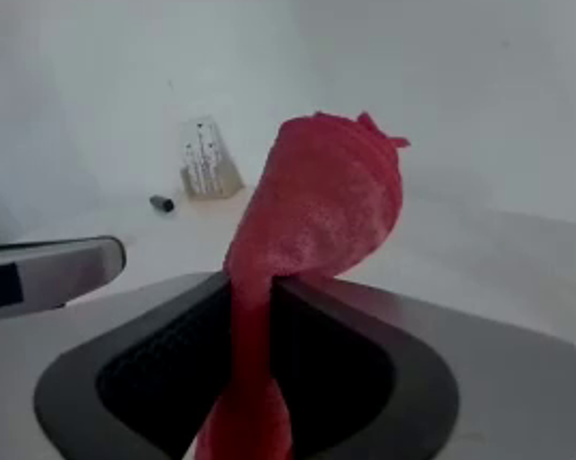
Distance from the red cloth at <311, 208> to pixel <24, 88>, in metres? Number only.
1.106
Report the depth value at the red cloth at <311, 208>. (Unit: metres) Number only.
0.110
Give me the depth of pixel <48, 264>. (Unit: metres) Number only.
0.149
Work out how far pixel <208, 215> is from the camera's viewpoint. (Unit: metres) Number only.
0.539
